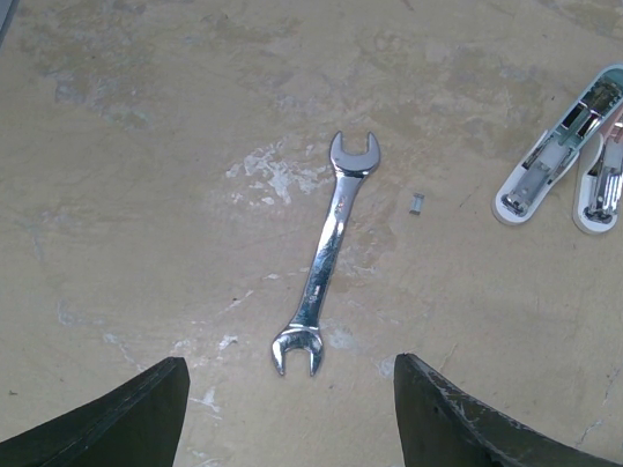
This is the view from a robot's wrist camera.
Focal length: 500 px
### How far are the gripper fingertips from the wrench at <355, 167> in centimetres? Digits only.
22.2

